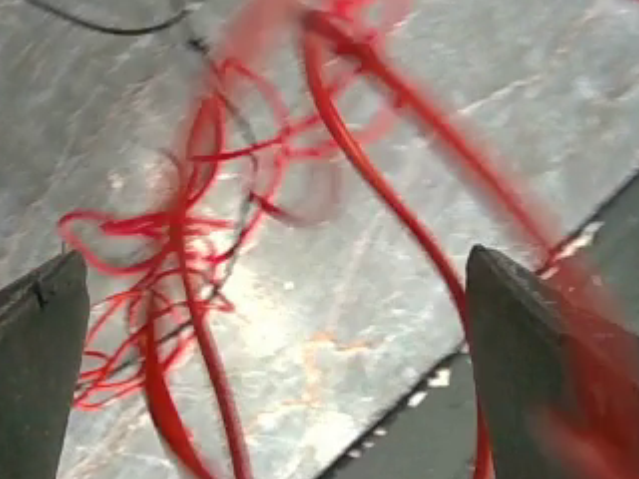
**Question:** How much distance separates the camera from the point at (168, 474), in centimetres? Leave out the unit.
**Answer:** 24.4

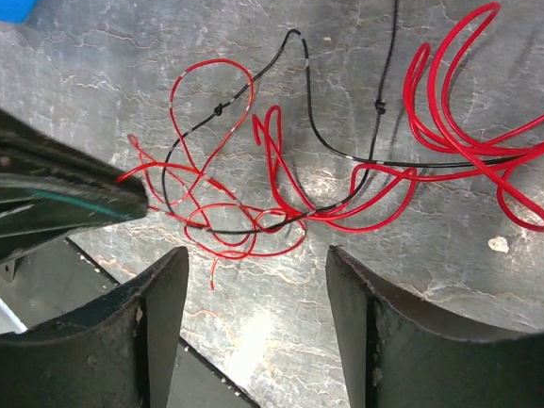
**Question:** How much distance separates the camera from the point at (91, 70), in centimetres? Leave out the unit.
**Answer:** 24.6

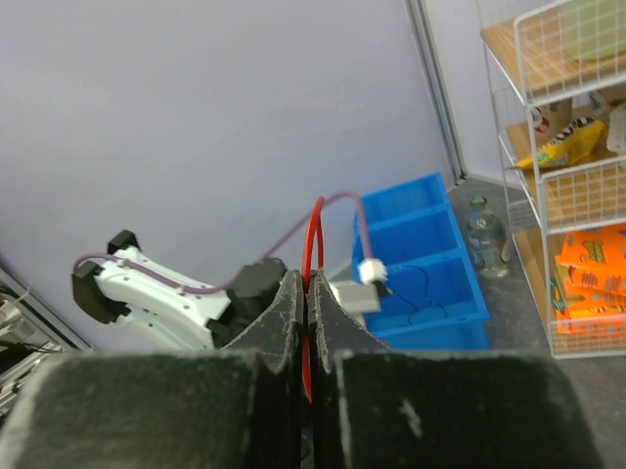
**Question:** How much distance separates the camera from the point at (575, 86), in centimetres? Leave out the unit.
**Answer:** 33.8

